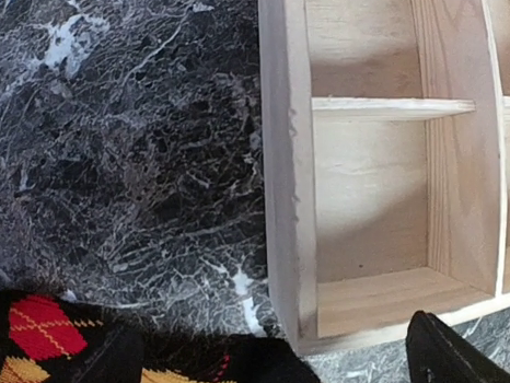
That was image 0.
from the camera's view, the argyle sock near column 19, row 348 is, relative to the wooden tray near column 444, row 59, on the left.
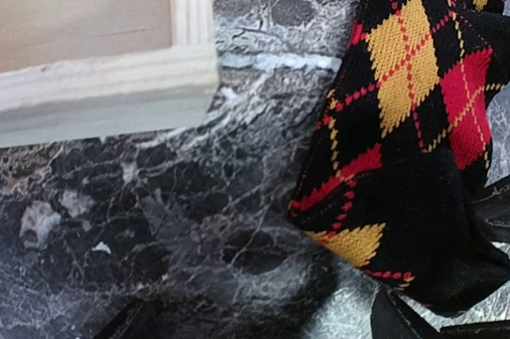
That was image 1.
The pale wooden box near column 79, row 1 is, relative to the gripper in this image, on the left.
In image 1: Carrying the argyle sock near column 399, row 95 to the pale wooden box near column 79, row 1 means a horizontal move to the left in the frame.
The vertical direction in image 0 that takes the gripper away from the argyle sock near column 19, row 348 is up.
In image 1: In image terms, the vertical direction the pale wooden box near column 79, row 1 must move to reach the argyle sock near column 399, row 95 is down.
